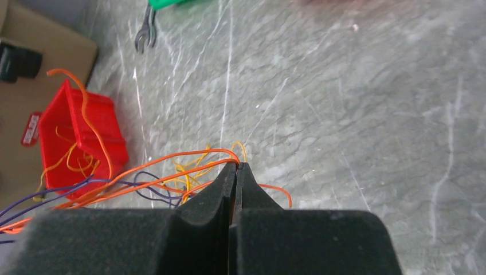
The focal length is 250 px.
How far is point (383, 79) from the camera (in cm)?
22.6
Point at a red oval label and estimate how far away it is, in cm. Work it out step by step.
Pixel: (31, 133)
Endpoints: (27, 146), (39, 111)
Span in the image = √((39 − 27)² + (146 − 111)²) = 37 px
True span ≈ 7.7 cm
Distance from the camera = focal length × true span / span in the image = 250 × 7.7 / 37 = 52.0 cm
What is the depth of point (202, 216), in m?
0.07
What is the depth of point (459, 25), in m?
0.20
